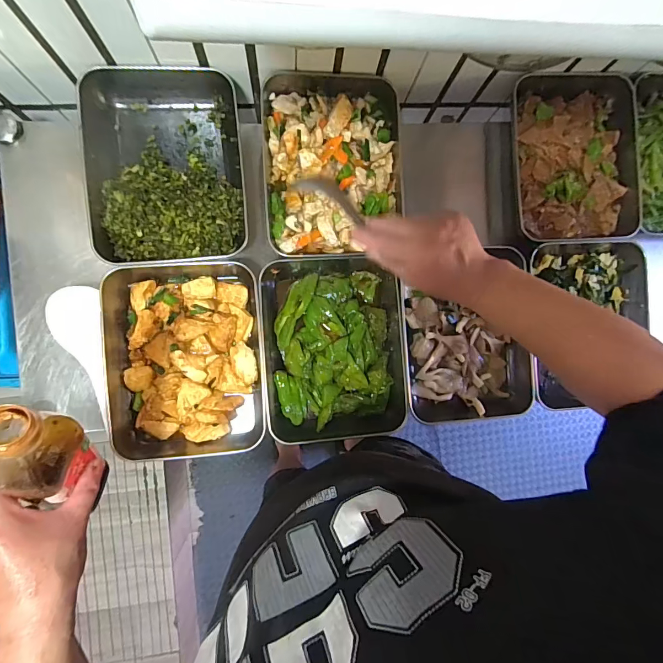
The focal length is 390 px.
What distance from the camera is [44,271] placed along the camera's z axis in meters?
0.548

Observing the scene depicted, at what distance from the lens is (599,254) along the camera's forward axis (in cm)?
60.6

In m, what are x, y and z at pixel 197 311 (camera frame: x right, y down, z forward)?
(-0.187, -0.026, 0.549)

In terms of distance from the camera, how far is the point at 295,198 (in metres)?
0.442

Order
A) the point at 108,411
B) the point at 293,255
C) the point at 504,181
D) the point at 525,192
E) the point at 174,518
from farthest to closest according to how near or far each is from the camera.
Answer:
the point at 174,518 → the point at 504,181 → the point at 525,192 → the point at 108,411 → the point at 293,255

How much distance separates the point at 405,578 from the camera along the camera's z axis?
241 millimetres

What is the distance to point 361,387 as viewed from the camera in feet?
1.880

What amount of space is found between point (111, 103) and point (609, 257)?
0.766 meters

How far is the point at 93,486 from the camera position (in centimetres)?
36.6

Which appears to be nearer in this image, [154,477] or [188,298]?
[188,298]

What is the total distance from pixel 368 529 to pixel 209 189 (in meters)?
0.462

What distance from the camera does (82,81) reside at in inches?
20.28

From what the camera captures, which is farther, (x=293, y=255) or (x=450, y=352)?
(x=450, y=352)

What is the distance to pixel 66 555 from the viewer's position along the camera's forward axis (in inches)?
12.80

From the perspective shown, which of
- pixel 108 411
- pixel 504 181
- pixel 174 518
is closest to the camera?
pixel 108 411

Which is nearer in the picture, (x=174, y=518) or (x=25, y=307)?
(x=25, y=307)

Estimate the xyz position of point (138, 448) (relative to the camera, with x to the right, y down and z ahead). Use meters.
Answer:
(-0.257, 0.157, 0.522)

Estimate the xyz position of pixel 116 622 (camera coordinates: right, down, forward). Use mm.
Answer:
(-585, 796, 1053)

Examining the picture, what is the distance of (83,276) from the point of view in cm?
54.8

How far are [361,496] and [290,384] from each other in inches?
9.60

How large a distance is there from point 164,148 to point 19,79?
0.210 meters

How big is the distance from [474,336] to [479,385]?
0.255 ft

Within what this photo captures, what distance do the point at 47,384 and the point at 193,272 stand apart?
0.825 ft
